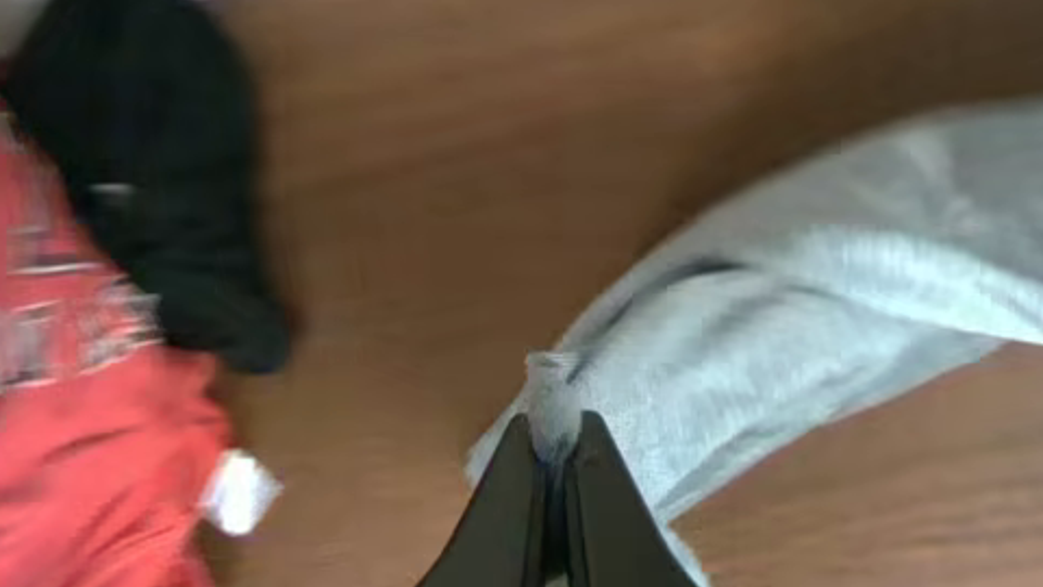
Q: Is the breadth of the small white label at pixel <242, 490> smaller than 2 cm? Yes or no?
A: no
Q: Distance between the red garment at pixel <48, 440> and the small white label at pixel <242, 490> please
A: about 9.8 cm
